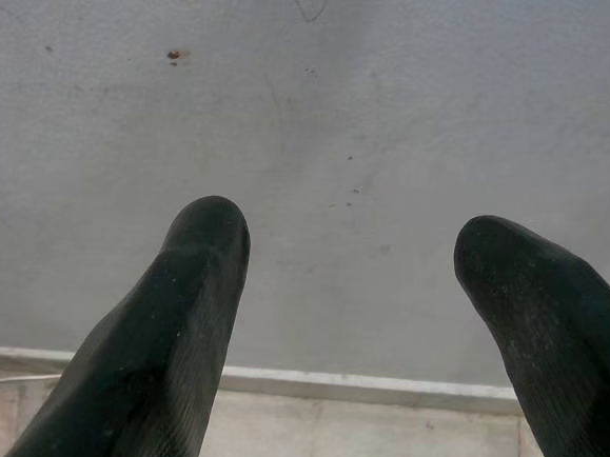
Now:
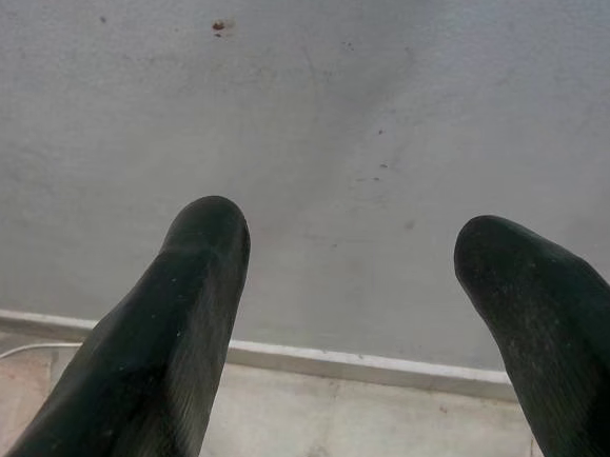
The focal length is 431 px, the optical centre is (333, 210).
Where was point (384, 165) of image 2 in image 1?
[355, 191]
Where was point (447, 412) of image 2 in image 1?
[433, 428]
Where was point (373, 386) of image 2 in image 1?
[357, 406]
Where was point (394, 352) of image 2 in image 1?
[377, 371]
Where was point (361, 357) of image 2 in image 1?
[345, 377]
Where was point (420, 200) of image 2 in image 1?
[395, 224]
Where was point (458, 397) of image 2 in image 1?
[444, 412]
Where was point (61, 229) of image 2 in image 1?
[21, 262]
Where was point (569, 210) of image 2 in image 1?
[545, 229]
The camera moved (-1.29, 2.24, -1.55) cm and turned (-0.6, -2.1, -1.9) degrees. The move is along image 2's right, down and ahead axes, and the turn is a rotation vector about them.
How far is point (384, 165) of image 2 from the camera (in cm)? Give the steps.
Match in image 1: (355, 191)
Lens distortion: small
Without the rotation = (355, 191) rotated by (0.6, 2.1, 1.9) degrees = (372, 187)
Disparity in y = 187 - 165 = 22 px
Pixels from centre = 187 - 210 = -23 px
Depth = (focal length * move down - pixels from centre * move ahead) / disparity = (431 * 2.24 - (-23) * (-1.55)) / 22 = (965.44 - 35.65) / 22 = 929.79 / 22 = 42.3 cm
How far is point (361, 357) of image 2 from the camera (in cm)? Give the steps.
Match in image 1: (345, 377)
Lens distortion: small
Without the rotation = (345, 377) rotated by (0.6, 2.1, 1.9) degrees = (355, 373)
Disparity in y = 373 - 357 = 16 px
Pixels from centre = 373 - 210 = 163 px
Depth = (focal length * move down - pixels from centre * move ahead) / disparity = (431 * 2.24 - 163 * (-1.55)) / 16 = (965.44 - (-252.65)) / 16 = 1218.09 / 16 = 76.1 cm
